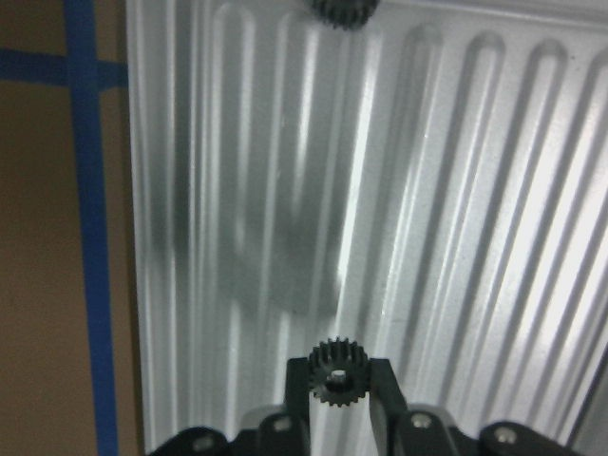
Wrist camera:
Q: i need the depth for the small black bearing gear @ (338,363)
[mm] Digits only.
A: 146
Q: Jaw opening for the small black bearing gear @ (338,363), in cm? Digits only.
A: 2.0
